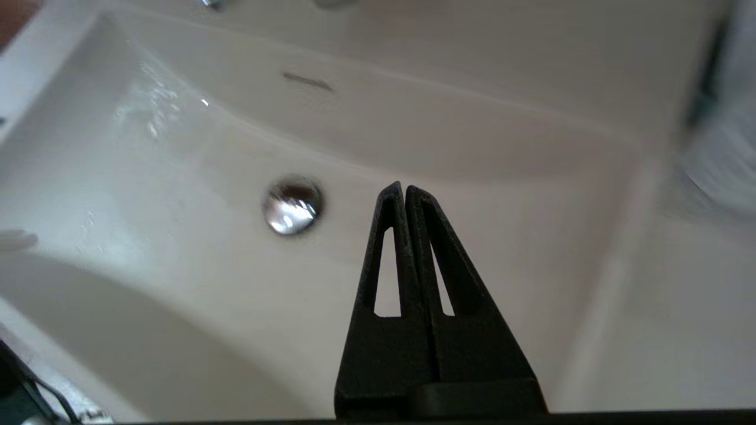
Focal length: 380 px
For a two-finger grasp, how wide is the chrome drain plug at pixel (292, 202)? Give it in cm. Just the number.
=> 6.6
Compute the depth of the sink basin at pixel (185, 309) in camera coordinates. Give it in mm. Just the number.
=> 387
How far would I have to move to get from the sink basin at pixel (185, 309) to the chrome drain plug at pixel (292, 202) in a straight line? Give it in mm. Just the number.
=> 154
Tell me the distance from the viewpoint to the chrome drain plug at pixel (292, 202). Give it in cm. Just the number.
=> 40.5
